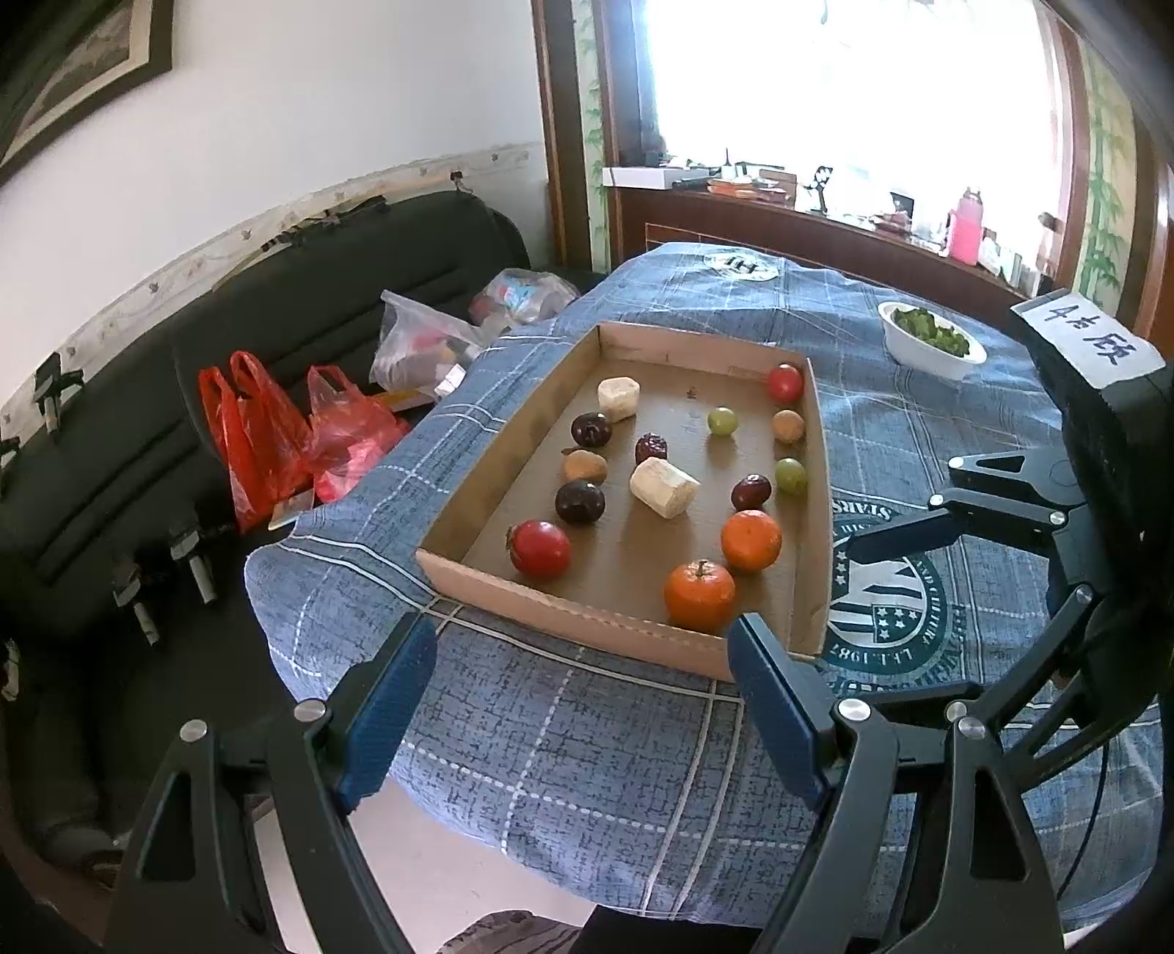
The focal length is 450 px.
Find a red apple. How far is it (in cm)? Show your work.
Location: (542, 549)
Endpoints: (508, 551), (571, 551)
Apparent size = 571 - 508 = 63 px
Physical size: about 3.3 cm
Depth = focal length * physical size / apparent size = 450 * 3.3 / 63 = 23.6 cm
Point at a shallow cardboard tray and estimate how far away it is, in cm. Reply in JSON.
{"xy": [616, 631], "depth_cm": 18.9}
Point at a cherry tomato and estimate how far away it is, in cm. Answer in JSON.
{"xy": [784, 384], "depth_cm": 34.5}
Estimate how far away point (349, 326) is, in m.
0.92
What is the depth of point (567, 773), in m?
0.17
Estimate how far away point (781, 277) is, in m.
0.59
